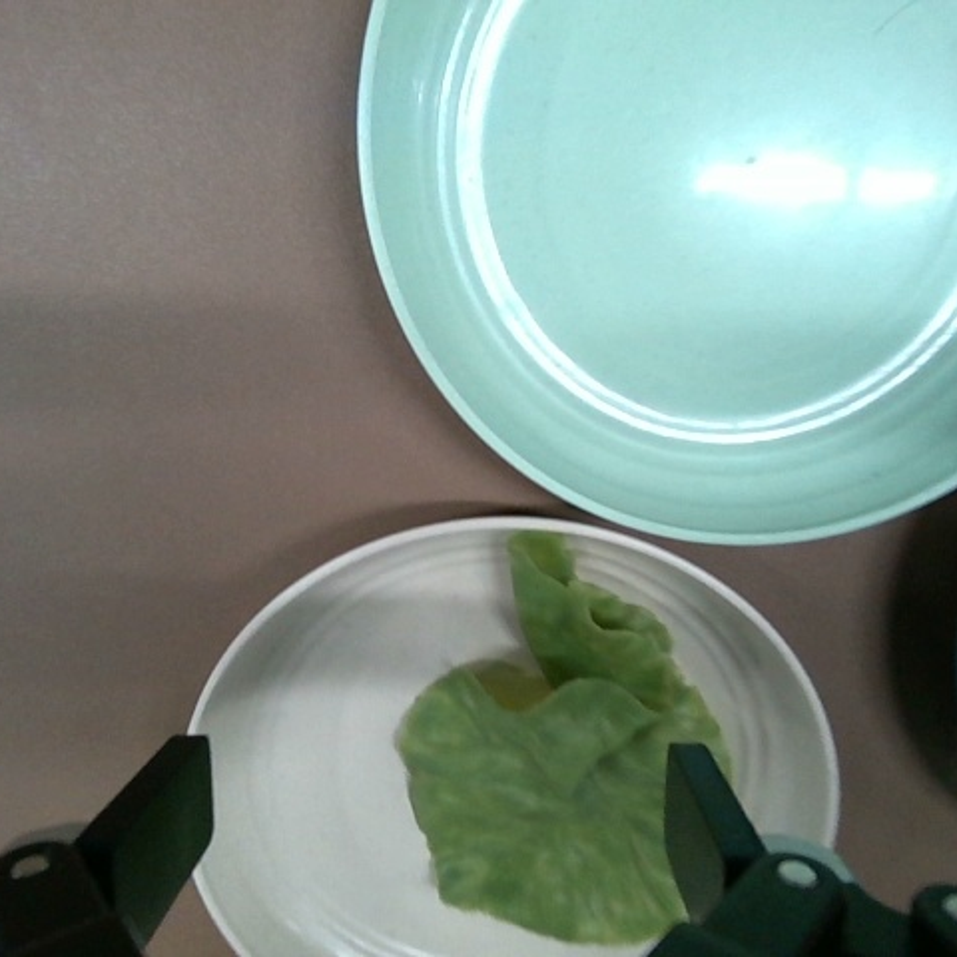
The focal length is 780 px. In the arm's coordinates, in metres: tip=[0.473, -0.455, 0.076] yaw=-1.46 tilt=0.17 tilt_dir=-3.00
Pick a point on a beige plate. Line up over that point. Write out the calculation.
Beige plate: at (316, 758)
Going straight down, the gripper lands at: (453, 627)
Offset right in the picture ≈ -0.045 m
Offset up in the picture ≈ -0.045 m
Picture right, in the arm's axes = (cos(yaw), sin(yaw)) = (cos(-1.46), sin(-1.46)) = (0.111, -0.994)
Picture up, in the arm's axes = (-sin(yaw), cos(yaw)) = (0.994, 0.111)
Move = offset right × picture right + offset up × picture up = -0.045 × (0.111, -0.994) + (-0.045) × (0.994, 0.111) = (-0.050, 0.040) m
New position = tip + move = (0.473, -0.455) + (-0.050, 0.040) = (0.423, -0.415) m
Length of the move = √((-0.050)² + 0.040²) = 0.064 m
Lined up already (within 0.02 m)? 0.064 ≥ 0.02, so no
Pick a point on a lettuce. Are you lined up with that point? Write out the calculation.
Lettuce: at (553, 788)
Going straight down, the gripper lands at: (453, 627)
Offset right in the picture ≈ 0.030 m
Offset up in the picture ≈ -0.052 m
Picture right, in the arm's axes = (cos(yaw), sin(yaw)) = (cos(-1.46), sin(-1.46)) = (0.111, -0.994)
Picture up, in the arm's axes = (-sin(yaw), cos(yaw)) = (0.994, 0.111)
Move = offset right × picture right + offset up × picture up = 0.030 × (0.111, -0.994) + (-0.052) × (0.994, 0.111) = (-0.048, -0.036) m
New position = tip + move = (0.473, -0.455) + (-0.048, -0.036) = (0.425, -0.491) m
Length of the move = √((-0.048)² + (-0.036)²) = 0.060 m
Lined up (within 0.02 m)? 0.060 ≥ 0.02, so no
